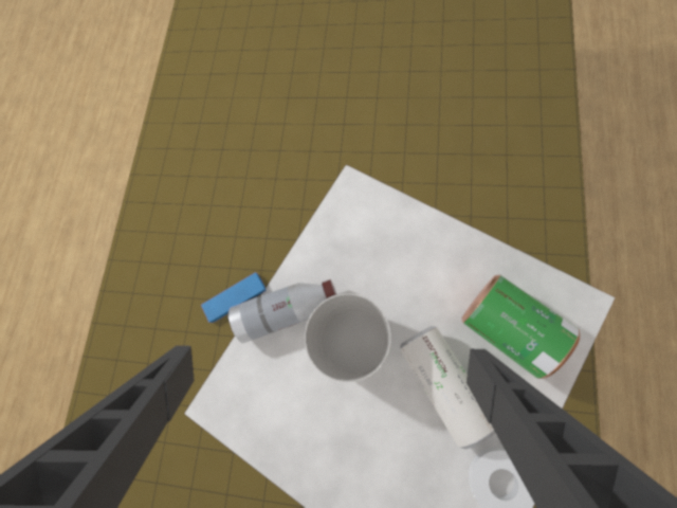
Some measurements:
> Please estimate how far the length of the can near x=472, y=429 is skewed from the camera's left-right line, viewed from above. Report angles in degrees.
Around 61°.
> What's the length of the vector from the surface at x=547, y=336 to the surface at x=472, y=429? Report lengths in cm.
Around 13 centimeters.
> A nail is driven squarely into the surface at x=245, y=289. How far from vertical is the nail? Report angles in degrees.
Around 0°.
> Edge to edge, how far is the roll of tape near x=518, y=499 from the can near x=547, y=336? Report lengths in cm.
Around 9 centimeters.
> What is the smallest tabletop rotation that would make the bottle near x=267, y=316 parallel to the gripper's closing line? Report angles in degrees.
Around 19°.
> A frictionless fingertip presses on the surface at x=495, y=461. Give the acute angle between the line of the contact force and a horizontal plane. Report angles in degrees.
Around 90°.
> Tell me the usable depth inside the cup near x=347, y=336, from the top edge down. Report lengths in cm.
Around 9 centimeters.
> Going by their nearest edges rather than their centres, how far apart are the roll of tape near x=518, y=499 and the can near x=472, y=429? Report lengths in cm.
Around 2 centimeters.
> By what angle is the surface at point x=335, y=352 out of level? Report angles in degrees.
Around 0°.
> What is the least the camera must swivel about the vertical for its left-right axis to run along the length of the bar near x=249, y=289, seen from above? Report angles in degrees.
Around 30°.
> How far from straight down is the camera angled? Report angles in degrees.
Around 18°.
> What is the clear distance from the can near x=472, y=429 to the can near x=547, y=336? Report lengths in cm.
Around 3 centimeters.
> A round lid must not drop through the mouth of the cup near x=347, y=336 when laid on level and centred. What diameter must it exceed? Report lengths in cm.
Around 9 centimeters.
